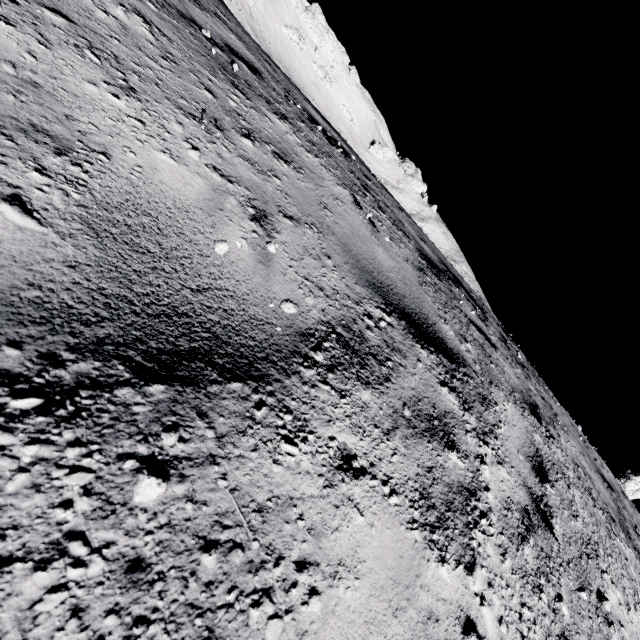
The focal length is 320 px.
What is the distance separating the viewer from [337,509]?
97cm

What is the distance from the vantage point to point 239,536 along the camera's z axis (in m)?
0.75

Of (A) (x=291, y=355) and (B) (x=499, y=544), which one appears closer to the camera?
(A) (x=291, y=355)

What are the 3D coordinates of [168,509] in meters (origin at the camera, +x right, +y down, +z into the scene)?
(-0.32, 0.40, 0.68)

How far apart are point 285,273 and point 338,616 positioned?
114 cm

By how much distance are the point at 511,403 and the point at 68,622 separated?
311cm

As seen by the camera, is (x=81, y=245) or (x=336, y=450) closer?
(x=81, y=245)

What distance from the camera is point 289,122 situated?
109 inches

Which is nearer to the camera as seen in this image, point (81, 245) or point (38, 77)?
point (81, 245)

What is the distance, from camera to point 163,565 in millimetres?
628

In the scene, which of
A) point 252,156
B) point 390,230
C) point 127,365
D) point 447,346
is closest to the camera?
point 127,365

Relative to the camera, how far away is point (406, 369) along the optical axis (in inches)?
68.2

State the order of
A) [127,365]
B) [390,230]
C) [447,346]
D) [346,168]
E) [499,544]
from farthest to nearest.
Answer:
[346,168]
[390,230]
[447,346]
[499,544]
[127,365]

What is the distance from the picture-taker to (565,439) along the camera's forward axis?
4258mm

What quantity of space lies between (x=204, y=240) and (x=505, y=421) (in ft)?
7.95

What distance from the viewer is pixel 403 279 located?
8.34 feet

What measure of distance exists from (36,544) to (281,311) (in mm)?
893

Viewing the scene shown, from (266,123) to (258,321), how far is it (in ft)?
6.04

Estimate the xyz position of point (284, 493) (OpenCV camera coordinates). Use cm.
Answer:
(-10, 48, 88)

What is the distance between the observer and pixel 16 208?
0.77 metres

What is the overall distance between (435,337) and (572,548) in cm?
159

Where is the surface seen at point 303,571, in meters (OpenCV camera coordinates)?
(-0.04, 0.64, 0.81)

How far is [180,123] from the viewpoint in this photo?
1.45 m
